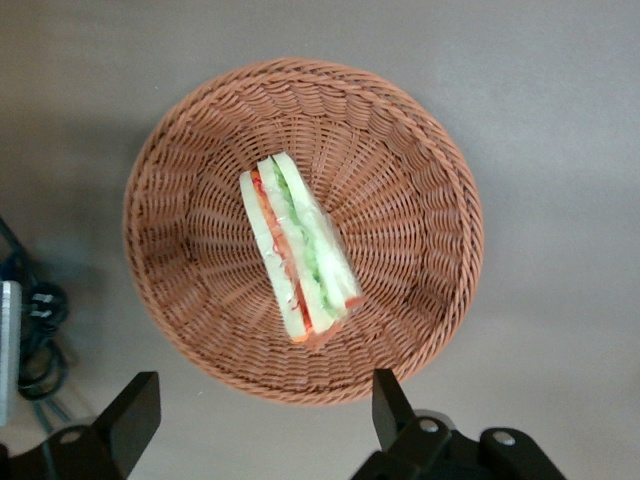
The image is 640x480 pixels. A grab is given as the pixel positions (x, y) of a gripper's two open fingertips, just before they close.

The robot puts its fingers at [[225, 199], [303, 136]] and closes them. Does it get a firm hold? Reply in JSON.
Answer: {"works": false, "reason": "slips"}

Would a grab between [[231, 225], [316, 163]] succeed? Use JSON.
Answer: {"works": false, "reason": "slips"}

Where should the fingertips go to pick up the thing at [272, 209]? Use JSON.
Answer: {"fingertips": [[276, 324], [355, 264]]}

